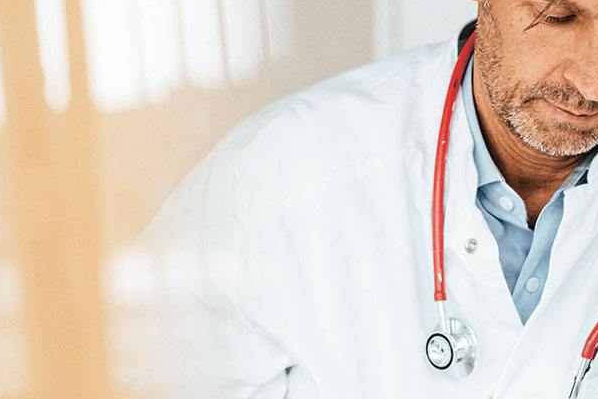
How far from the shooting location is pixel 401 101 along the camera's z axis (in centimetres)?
100

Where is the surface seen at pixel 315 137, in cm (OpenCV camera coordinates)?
(1, -5, 96)

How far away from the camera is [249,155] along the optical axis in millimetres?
812

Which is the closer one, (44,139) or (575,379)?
(44,139)

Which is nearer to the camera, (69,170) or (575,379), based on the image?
(69,170)

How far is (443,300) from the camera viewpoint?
88 centimetres

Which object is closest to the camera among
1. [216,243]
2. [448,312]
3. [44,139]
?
[44,139]

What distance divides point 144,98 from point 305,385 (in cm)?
72

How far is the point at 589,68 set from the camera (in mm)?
839

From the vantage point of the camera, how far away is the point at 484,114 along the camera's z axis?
0.99m

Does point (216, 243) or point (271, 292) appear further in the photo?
point (271, 292)

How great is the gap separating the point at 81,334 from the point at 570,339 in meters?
0.73

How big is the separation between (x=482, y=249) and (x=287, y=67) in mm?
633

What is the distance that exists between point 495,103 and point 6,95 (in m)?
0.74

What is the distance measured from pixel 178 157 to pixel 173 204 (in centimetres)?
2

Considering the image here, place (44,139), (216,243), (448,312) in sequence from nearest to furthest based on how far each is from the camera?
(44,139) < (216,243) < (448,312)

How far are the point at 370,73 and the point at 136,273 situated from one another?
2.67 feet

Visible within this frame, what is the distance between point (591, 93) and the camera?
84cm

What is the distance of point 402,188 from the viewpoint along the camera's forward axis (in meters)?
0.95

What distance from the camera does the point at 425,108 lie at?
992 mm

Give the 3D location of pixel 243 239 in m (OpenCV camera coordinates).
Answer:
(-0.05, 0.03, 0.90)

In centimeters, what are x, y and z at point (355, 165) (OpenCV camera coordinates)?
(5, -3, 95)

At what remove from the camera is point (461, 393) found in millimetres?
887
